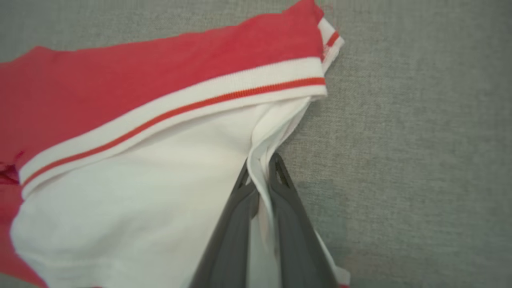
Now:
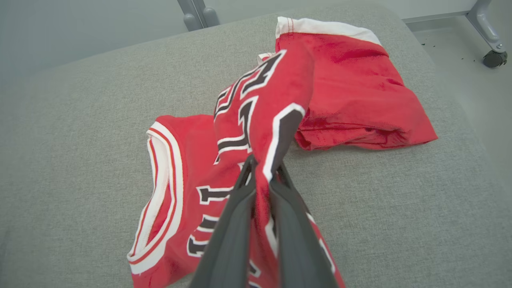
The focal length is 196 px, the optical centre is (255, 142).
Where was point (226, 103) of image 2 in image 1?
moved
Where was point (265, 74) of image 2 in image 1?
moved
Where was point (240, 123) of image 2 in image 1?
moved
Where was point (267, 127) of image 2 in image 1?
moved
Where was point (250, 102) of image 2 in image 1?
moved
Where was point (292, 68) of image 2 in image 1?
moved
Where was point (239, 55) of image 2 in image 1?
out of view
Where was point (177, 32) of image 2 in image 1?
out of view
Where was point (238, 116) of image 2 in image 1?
moved
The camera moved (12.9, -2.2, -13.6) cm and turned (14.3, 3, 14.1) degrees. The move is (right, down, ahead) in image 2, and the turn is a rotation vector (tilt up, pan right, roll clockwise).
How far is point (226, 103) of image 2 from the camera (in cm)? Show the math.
Match in image 1: it moved, so can't triangulate
Estimated depth ≈ 12.8 cm
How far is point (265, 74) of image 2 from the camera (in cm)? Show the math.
Match in image 1: it moved, so can't triangulate
Estimated depth ≈ 9.8 cm
